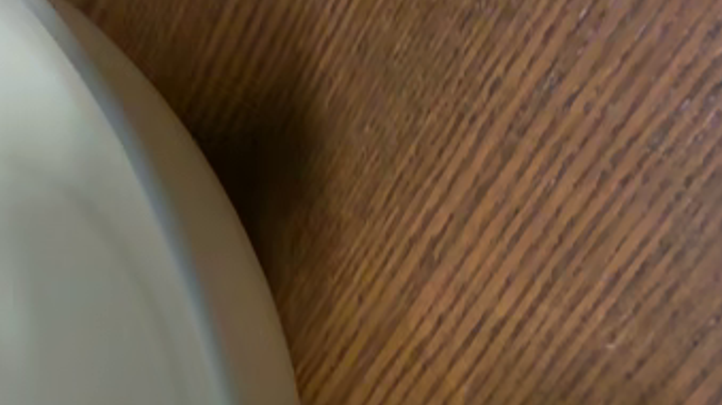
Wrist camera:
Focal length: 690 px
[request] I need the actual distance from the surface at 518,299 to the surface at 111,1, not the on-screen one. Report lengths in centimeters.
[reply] about 9.4 centimeters
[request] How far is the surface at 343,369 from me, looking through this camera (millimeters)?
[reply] about 119 millimeters
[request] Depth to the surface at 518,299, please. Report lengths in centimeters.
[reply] about 10.9 centimeters
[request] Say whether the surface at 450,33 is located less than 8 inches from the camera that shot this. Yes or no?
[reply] yes
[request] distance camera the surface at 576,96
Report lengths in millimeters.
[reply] about 105 millimeters
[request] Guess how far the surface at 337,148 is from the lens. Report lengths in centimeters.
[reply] about 11.8 centimeters
